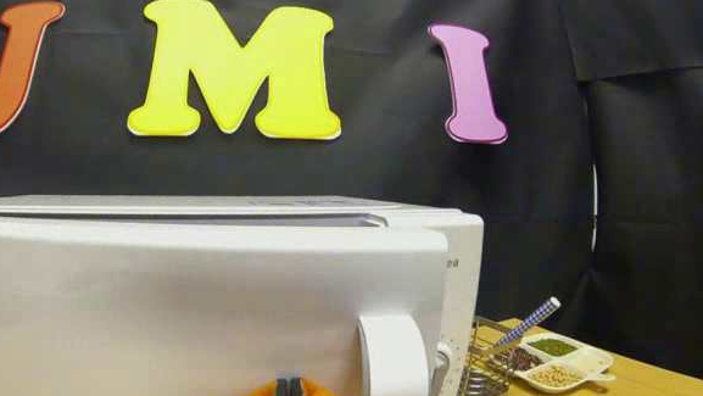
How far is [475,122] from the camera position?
734mm

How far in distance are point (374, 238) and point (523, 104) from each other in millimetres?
833

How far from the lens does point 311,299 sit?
0.138 m

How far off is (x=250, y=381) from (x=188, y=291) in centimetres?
4.8

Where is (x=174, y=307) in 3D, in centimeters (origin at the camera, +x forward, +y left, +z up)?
(12.5, 6.3, -4.5)

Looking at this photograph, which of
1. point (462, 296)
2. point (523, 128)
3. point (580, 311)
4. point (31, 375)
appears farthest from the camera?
point (580, 311)

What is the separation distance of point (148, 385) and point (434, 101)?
2.297 ft

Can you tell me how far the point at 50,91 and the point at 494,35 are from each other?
2.982 ft

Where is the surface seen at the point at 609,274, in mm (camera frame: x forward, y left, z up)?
(854, -696, -219)

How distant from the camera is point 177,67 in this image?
54.2cm

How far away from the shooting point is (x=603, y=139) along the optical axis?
881 mm

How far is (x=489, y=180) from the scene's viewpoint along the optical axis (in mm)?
771

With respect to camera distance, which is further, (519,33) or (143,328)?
(519,33)

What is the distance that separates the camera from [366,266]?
144 millimetres

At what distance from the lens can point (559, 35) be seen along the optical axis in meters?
0.914

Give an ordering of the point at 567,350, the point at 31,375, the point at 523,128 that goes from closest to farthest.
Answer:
the point at 31,375, the point at 567,350, the point at 523,128

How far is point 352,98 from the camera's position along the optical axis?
26.06 inches

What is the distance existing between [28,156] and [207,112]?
0.298 m

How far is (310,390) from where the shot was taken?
0.424 ft

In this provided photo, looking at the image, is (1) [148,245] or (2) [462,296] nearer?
(1) [148,245]

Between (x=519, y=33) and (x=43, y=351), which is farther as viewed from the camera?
(x=519, y=33)

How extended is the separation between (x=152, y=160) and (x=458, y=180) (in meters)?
0.545

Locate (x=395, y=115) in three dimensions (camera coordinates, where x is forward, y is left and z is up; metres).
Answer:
(0.682, -0.081, 0.168)
